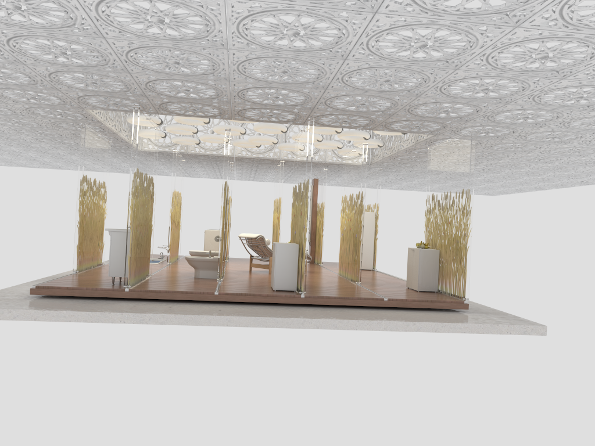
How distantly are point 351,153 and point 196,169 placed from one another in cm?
838

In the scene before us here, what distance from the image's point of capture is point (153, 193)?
8.83 meters

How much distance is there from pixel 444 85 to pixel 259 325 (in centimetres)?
372

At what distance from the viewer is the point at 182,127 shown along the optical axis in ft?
36.9

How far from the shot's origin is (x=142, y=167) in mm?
7671

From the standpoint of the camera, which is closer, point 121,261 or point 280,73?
point 280,73

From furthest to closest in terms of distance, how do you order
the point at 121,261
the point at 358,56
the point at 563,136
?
the point at 563,136 > the point at 121,261 > the point at 358,56

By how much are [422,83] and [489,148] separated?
488 centimetres

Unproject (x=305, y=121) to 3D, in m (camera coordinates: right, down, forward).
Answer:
(0.13, -1.72, 8.71)

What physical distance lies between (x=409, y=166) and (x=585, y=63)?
8.81 metres

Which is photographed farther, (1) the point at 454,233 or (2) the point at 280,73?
(1) the point at 454,233

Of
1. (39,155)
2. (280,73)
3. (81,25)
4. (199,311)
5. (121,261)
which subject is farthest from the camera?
(39,155)

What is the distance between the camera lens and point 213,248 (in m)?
13.6

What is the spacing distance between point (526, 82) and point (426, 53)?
5.06ft

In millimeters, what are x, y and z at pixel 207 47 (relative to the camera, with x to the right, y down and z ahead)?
(-931, -1812, 5311)

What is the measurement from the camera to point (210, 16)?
178 inches

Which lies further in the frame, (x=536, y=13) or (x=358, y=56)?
(x=358, y=56)

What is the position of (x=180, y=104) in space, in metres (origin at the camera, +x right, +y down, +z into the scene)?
(-1.80, -1.83, 7.93)

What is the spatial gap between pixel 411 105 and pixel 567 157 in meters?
5.60

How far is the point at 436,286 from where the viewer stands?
8796mm

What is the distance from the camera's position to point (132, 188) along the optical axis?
24.0 ft

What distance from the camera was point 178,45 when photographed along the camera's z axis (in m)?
5.28

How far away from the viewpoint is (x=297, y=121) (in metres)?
8.77
